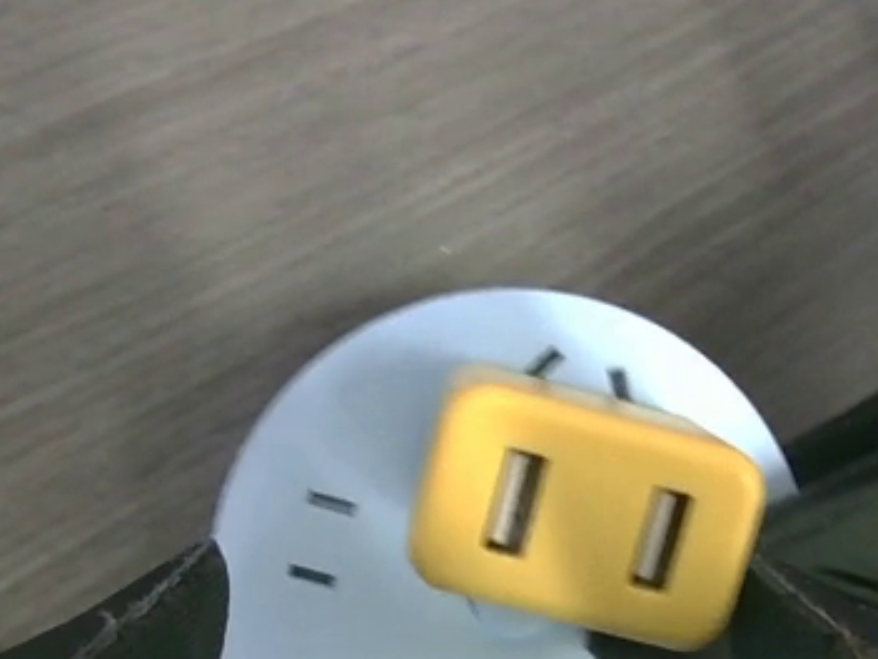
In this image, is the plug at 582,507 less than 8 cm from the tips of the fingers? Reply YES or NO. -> YES
